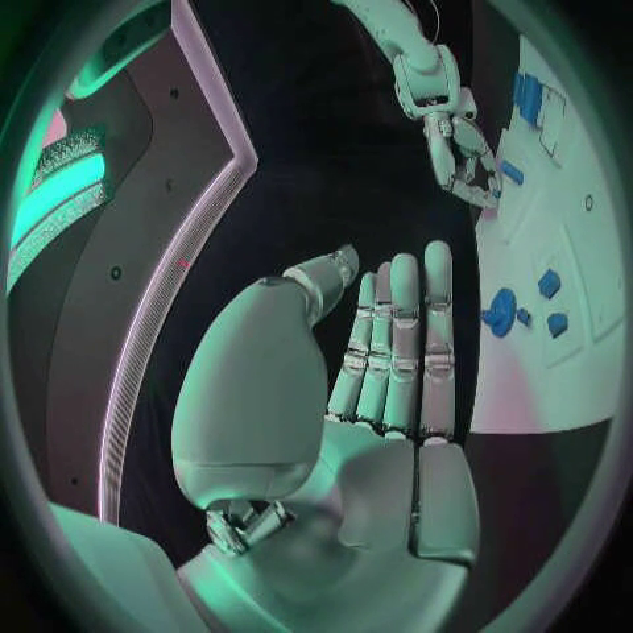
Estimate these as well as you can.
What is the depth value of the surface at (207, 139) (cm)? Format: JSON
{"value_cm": 121.4}
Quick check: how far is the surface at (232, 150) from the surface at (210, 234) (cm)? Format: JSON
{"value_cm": 78.6}
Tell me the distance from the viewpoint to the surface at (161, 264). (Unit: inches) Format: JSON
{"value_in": 42.9}
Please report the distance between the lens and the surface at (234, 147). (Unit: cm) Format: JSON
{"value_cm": 144.2}
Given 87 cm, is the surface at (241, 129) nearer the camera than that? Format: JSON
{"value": false}
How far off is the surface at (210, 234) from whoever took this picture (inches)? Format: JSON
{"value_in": 55.1}
